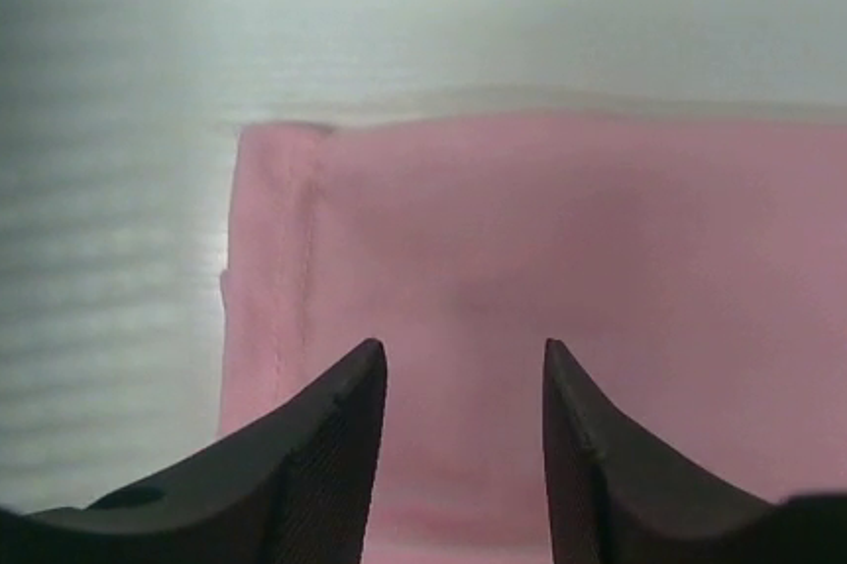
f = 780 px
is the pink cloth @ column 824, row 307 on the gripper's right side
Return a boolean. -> true
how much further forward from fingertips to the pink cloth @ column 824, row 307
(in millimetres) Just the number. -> 39
